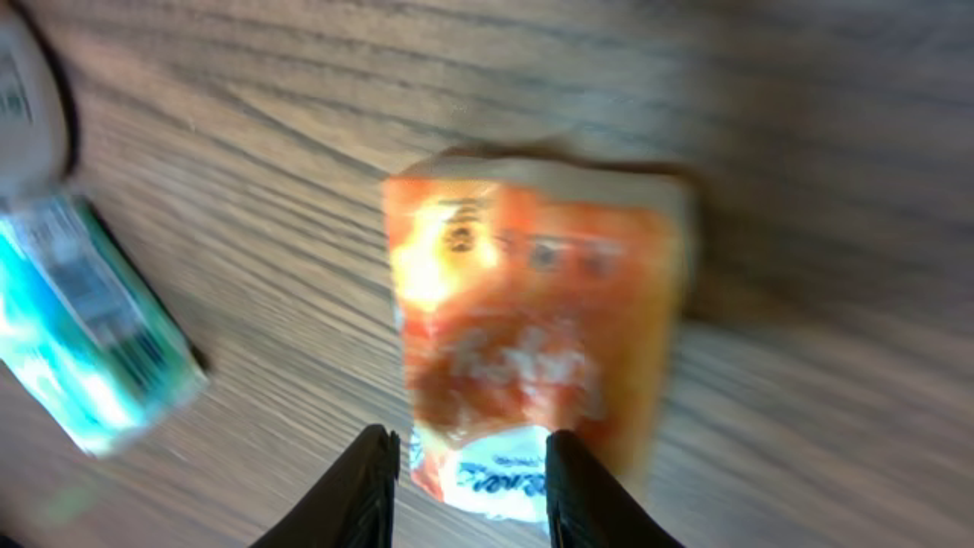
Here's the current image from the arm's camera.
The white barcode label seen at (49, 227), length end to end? close to 4.6 cm
